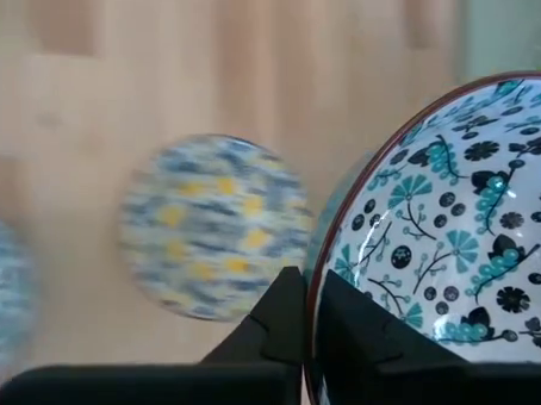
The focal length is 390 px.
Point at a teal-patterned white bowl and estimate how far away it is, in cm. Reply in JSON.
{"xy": [487, 237], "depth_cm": 15.9}
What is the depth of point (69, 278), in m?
0.277
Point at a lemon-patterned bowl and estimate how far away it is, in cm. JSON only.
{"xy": [217, 216], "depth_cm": 29.8}
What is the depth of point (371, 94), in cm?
35.1
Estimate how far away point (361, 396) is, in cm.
6.5
